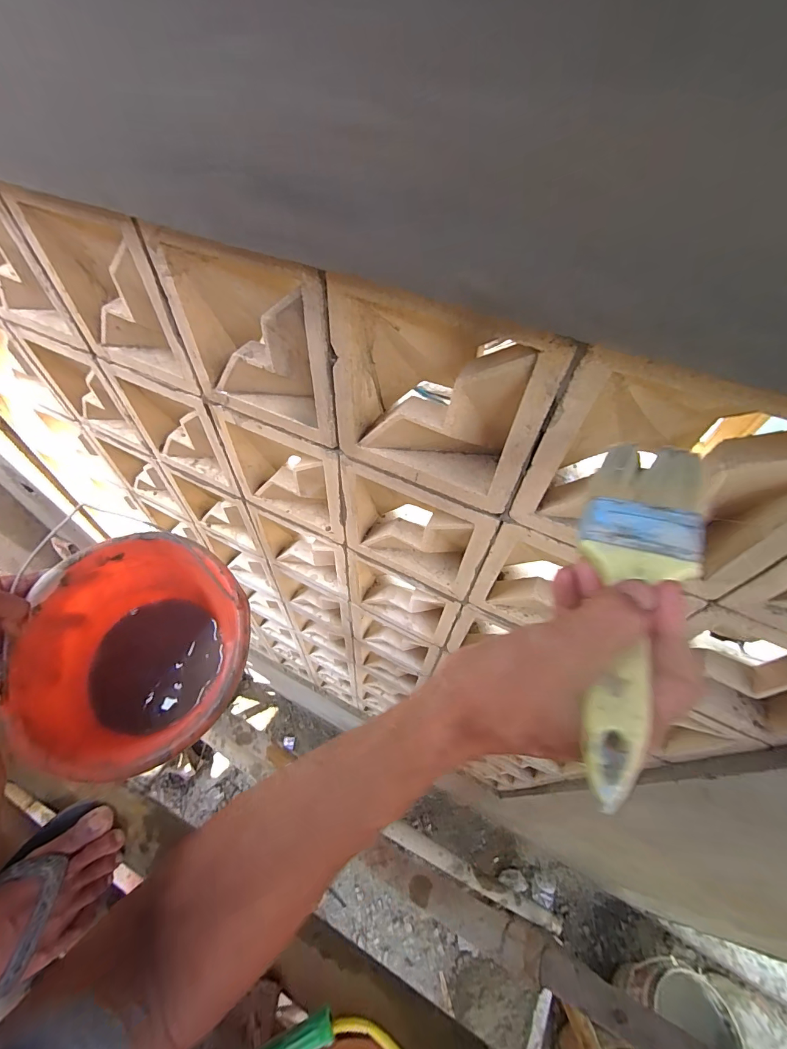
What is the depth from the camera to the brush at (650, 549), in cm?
20.7
